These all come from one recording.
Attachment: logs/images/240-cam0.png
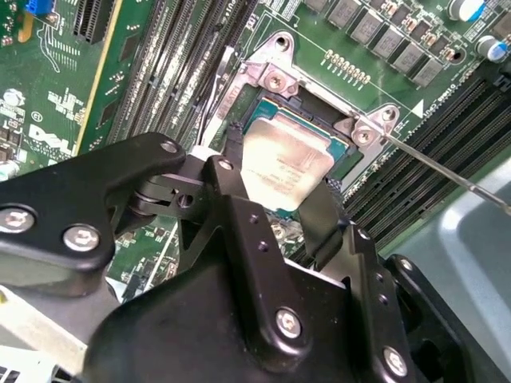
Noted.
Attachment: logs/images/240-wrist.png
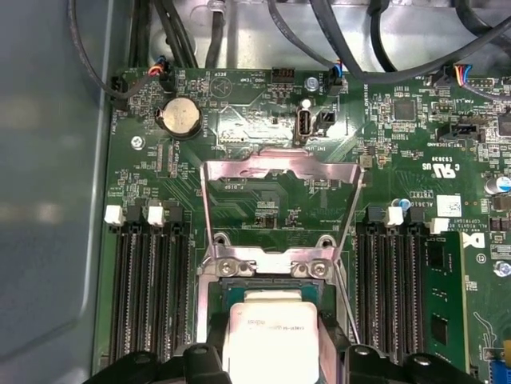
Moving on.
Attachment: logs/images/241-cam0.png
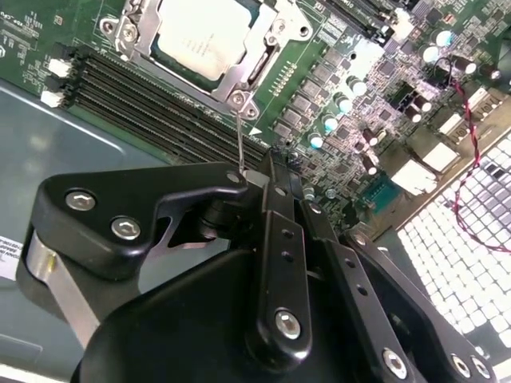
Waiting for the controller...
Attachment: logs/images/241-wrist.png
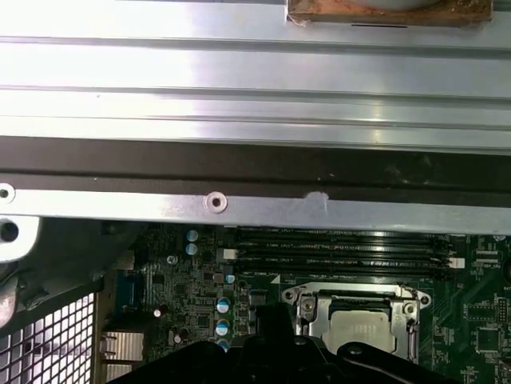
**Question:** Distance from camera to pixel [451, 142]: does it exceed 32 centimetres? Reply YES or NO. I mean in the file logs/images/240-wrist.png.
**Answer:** NO

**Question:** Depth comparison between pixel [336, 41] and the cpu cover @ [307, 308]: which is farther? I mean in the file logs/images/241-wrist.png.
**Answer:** pixel [336, 41]

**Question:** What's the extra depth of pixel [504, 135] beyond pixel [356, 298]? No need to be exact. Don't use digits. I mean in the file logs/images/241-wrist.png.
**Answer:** four centimetres

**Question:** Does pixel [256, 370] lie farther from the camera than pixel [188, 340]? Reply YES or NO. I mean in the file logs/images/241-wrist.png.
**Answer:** NO

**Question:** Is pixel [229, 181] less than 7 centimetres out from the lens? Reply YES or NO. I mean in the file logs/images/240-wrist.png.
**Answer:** NO

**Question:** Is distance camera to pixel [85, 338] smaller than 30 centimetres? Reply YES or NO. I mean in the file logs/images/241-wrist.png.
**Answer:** YES

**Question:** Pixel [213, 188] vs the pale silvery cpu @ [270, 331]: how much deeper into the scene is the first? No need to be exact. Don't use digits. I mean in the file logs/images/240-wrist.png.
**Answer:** two centimetres

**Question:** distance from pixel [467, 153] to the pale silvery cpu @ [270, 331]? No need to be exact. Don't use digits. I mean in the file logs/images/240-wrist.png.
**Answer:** fourteen centimetres

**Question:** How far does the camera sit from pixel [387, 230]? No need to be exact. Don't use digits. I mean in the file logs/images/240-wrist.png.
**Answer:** sixteen centimetres

